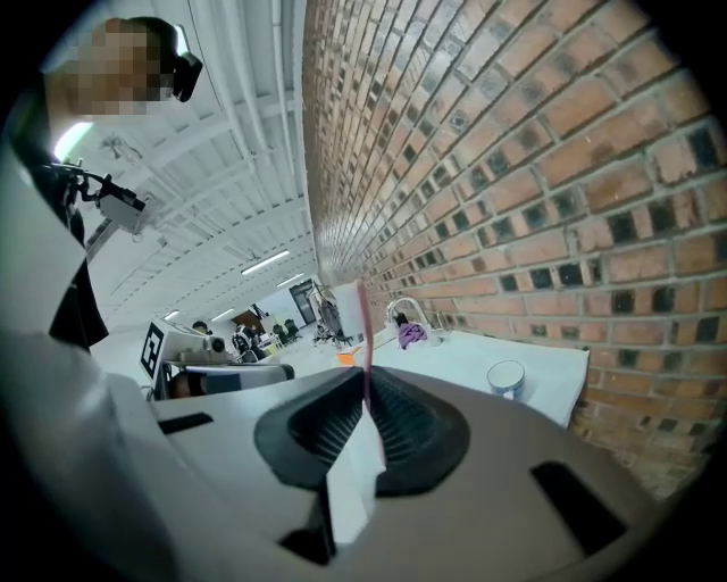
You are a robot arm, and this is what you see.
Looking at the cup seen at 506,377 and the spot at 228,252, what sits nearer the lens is the cup seen at 506,377.
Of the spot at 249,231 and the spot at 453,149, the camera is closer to the spot at 453,149.
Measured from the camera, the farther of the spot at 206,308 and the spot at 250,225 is the spot at 206,308.
